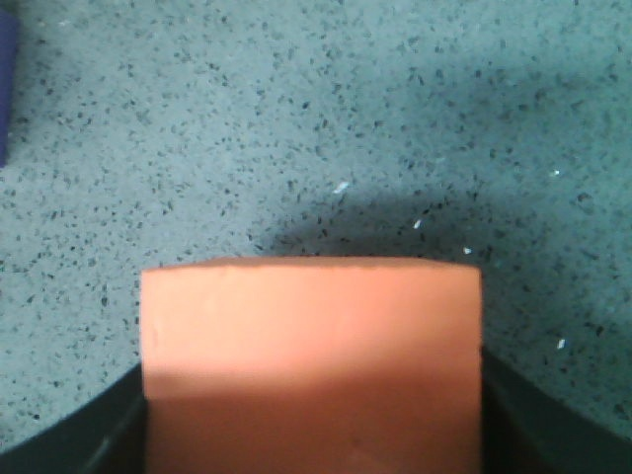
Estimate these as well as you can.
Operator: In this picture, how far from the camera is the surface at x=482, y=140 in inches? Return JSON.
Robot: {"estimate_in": 6.3}
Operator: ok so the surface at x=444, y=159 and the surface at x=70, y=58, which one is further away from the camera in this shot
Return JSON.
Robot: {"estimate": "surface at x=70, y=58"}
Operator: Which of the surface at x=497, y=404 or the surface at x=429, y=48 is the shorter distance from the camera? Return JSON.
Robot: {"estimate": "surface at x=497, y=404"}
